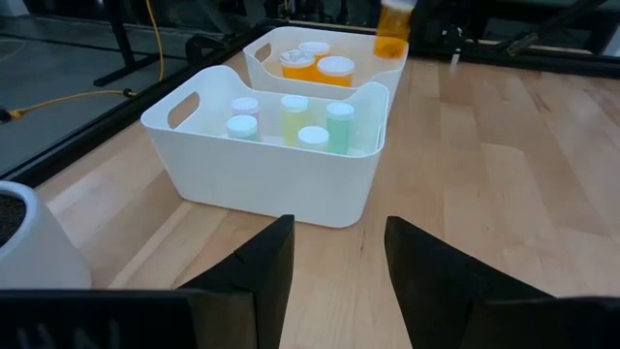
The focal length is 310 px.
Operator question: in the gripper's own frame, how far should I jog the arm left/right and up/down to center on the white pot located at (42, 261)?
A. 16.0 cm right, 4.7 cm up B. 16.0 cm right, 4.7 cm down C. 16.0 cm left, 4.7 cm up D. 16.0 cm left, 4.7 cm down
D. 16.0 cm left, 4.7 cm down
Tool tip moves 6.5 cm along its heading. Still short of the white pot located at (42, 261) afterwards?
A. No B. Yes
A. No
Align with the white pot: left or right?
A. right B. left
B. left
